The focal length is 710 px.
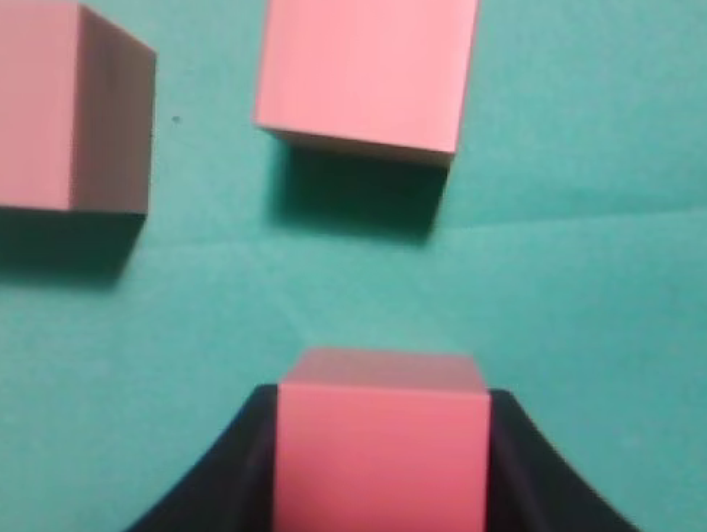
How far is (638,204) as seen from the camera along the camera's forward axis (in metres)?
0.12

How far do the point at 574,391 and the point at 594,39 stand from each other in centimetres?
6.3

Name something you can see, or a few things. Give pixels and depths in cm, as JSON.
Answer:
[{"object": "pink wooden cube", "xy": [376, 465], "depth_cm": 10.1}]

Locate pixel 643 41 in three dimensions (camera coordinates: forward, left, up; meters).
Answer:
(0.122, -0.051, 0.039)

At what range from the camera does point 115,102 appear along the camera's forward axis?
11.5 centimetres

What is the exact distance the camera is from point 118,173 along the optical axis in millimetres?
119

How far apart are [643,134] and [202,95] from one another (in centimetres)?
7.9

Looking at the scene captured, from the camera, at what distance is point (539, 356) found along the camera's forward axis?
0.13m

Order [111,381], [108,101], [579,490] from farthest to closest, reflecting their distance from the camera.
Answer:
[111,381] > [108,101] > [579,490]

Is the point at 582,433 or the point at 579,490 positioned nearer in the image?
the point at 579,490

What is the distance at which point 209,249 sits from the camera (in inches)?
5.19

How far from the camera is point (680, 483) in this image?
0.418 feet

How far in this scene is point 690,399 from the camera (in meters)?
0.13

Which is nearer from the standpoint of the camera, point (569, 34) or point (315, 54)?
point (315, 54)

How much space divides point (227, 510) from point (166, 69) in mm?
81

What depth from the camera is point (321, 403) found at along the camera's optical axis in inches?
3.97

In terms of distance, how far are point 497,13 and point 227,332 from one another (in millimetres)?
75

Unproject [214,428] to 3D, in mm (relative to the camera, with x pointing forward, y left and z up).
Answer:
(135, 26, -30)
